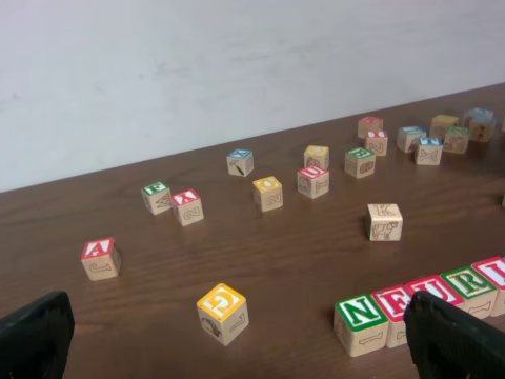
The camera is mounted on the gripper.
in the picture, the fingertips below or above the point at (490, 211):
below
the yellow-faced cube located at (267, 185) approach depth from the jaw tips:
314 mm
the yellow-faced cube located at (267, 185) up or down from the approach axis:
down
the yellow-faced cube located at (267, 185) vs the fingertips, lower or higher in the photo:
higher
